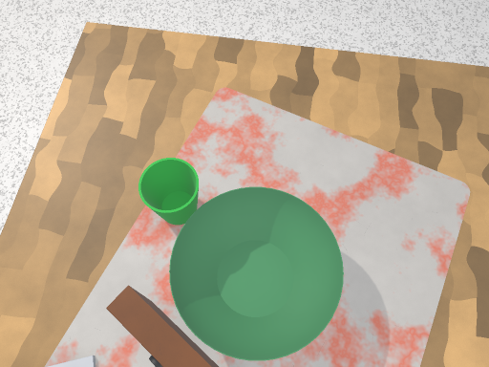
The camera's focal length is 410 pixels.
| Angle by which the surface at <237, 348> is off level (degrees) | 57 degrees |
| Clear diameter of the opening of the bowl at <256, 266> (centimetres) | 19.8 cm |
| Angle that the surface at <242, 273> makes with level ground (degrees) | 0 degrees |
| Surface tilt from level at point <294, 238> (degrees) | 45 degrees |
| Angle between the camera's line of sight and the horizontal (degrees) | 66 degrees |
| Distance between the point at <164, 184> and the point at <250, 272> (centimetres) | 16.4 cm |
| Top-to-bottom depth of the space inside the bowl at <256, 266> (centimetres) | 6.2 cm |
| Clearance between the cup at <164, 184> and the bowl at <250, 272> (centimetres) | 0.9 cm |
